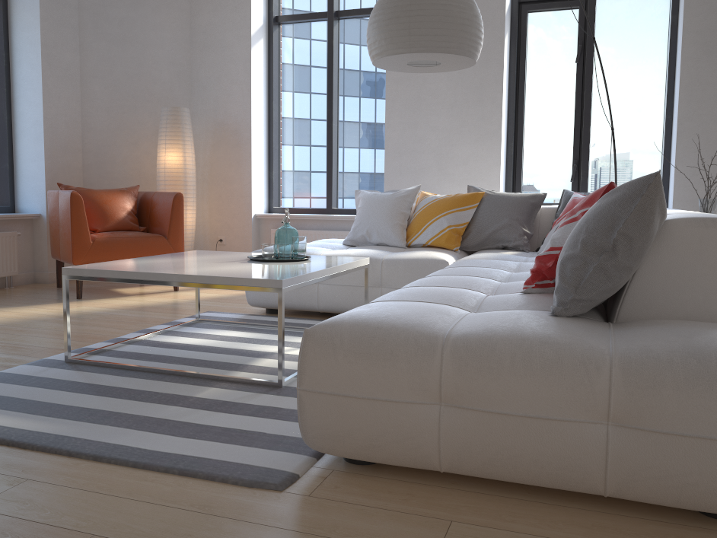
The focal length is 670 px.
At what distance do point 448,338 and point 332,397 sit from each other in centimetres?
36

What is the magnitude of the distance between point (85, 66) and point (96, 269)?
3.79 metres

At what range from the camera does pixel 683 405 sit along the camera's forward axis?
1569 mm

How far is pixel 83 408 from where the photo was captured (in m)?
2.40

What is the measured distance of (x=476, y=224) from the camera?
4.51m

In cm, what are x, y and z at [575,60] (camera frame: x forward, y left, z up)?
(563, -181, 174)

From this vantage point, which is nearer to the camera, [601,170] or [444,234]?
[444,234]

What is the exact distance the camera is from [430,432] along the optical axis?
1.79m

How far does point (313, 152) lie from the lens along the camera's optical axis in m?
6.59

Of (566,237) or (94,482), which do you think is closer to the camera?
(94,482)

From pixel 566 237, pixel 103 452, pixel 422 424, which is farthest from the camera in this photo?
pixel 566 237

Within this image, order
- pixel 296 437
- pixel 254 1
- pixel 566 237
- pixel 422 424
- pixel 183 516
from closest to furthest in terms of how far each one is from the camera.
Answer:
pixel 183 516, pixel 422 424, pixel 296 437, pixel 566 237, pixel 254 1

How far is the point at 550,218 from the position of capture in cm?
458

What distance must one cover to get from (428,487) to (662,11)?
507 centimetres

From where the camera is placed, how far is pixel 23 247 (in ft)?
18.7

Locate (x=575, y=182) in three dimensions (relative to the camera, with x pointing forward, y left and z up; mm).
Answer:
(5777, -1855, 742)

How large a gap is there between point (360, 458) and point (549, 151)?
4586 millimetres

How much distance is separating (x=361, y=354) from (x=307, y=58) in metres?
5.23

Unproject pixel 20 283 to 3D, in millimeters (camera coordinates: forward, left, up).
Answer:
(5667, 2849, -122)

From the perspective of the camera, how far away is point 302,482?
1837 millimetres

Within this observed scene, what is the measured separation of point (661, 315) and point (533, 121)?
414 cm

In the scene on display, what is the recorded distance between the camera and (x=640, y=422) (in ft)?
5.28

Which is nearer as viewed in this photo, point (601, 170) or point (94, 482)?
point (94, 482)
